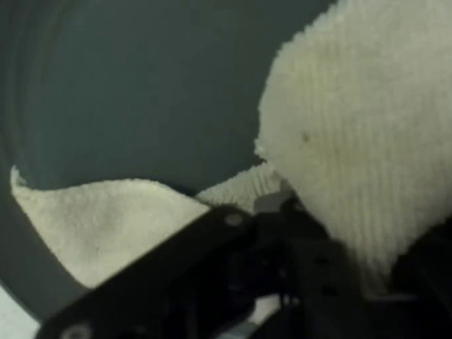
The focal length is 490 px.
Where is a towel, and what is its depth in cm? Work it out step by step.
Position in the image: (423, 82)
Endpoints: (281, 47), (395, 261)
Span in pixels = √((395 − 281)² + (261 − 47)²) = 242 px
Real span ≈ 6.3 cm
Depth = focal length × real span / span in pixels = 490 × 6.3 / 242 = 12.8 cm
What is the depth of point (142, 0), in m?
0.192
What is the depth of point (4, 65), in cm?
20.5
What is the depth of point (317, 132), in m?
0.126
